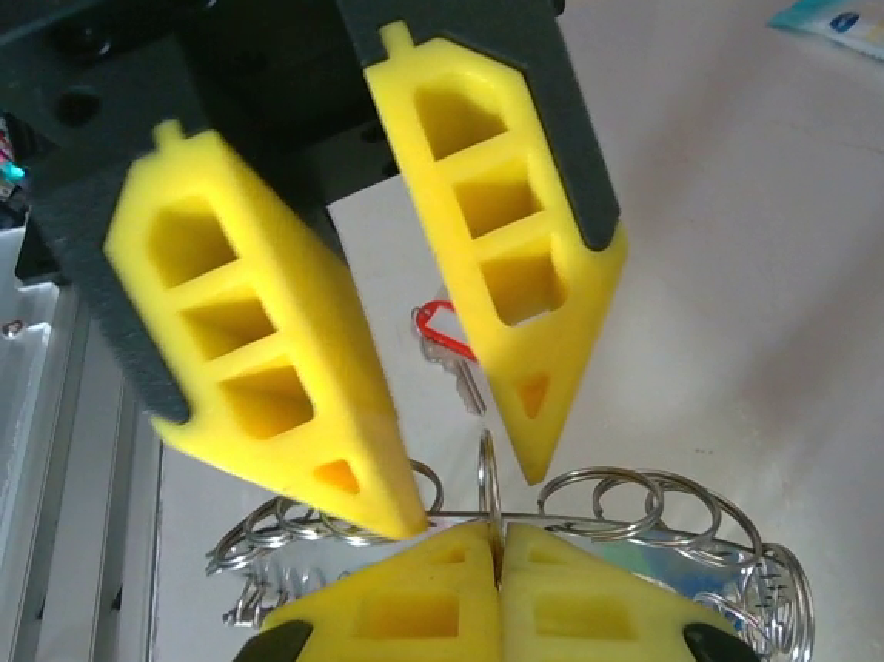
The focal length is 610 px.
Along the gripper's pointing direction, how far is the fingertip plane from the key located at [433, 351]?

Approximately 7.3 in.

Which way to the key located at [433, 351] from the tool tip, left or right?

Left.

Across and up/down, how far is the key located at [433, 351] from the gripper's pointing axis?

1.2 in to the left / 2.4 in down.

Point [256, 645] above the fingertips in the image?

No.

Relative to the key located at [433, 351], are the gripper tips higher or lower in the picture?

Lower.

